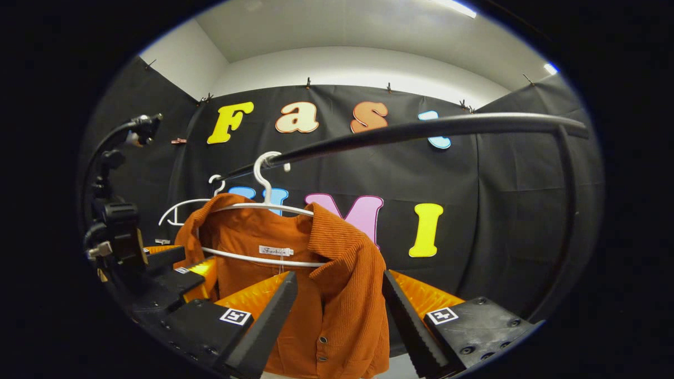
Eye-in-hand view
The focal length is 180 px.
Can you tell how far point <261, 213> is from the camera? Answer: 11.2 in or so.
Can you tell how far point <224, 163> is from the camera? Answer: 32.2 in or so.
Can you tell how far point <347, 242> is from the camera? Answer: 9.9 in or so.
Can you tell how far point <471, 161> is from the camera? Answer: 32.7 in or so.
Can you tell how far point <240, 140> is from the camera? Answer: 33.2 in or so.
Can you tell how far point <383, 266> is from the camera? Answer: 10.3 in or so.
